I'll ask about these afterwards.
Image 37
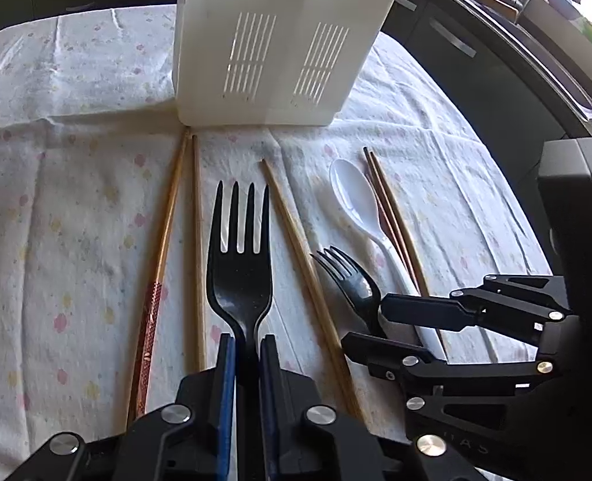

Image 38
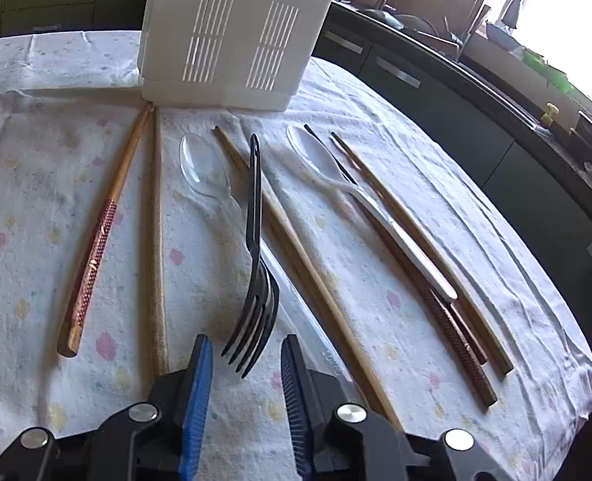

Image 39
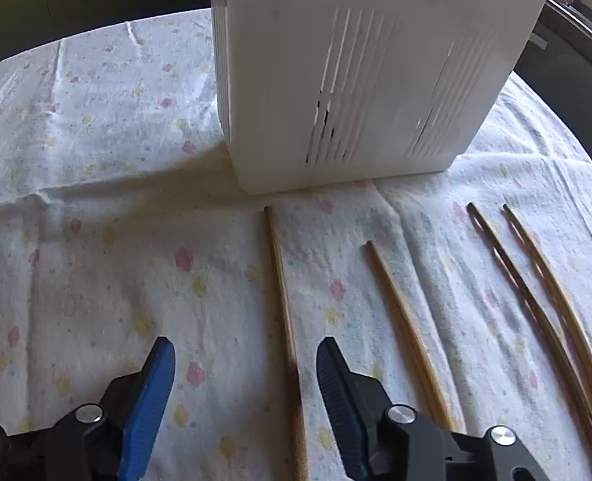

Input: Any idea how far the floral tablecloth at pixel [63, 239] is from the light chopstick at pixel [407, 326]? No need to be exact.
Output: roughly 6 inches
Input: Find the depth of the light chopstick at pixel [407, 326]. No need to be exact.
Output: The light chopstick at pixel [407, 326] sits about 6 inches away.
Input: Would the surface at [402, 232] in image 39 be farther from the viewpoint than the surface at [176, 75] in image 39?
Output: no
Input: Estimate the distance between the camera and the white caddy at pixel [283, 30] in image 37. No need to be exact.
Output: Around 8 inches.
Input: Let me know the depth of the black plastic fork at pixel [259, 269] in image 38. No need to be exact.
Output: Approximately 6 inches.
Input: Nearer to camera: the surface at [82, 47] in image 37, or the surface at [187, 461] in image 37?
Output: Pretty sure it's the surface at [187, 461] in image 37.
